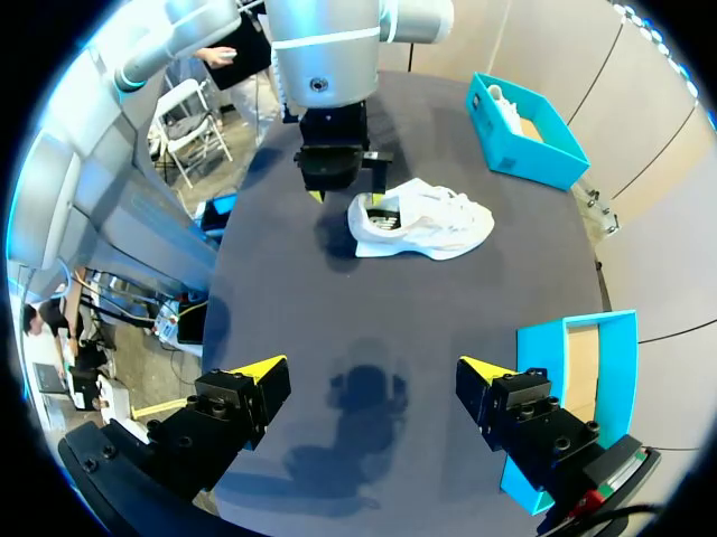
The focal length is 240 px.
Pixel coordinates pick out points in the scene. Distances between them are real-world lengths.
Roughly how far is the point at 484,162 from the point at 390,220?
0.35 metres

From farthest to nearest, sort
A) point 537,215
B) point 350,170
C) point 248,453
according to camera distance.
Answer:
1. point 537,215
2. point 248,453
3. point 350,170

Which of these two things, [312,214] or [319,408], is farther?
[312,214]

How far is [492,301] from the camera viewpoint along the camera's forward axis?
0.42 meters

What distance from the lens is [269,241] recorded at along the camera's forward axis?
1.506 feet

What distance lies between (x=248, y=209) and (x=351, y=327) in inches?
14.31

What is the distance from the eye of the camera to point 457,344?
1.308ft

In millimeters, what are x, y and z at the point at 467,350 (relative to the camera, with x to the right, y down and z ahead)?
(172, 140, 394)

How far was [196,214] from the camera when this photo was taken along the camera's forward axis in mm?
970

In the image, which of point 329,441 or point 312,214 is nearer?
point 329,441

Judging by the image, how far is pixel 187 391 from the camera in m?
1.01

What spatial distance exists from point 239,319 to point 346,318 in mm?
219

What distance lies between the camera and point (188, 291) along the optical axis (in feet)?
2.71

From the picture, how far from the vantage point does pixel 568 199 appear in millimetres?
514

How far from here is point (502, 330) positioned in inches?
15.92

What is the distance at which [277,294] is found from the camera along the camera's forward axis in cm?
42.4

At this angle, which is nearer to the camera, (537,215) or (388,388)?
(388,388)

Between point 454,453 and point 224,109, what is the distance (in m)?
3.29

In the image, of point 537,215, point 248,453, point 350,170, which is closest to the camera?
point 350,170

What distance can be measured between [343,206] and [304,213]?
8.6cm

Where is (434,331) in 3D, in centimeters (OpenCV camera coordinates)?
(10.8, 10.2, 40.6)

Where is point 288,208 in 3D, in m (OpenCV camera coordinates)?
(-0.189, -0.147, 0.483)

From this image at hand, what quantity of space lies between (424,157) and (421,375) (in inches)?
19.64
